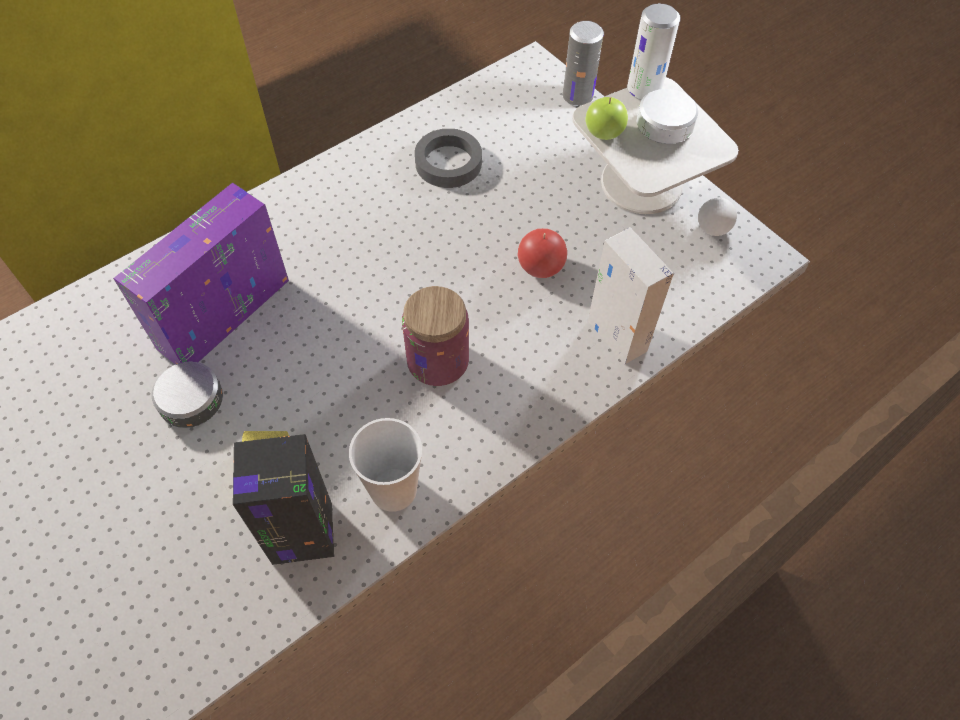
For the can at (667, 116), the width is 3.2 in.
From the look of it, the can at (667, 116) is 47.0 in from the camera.
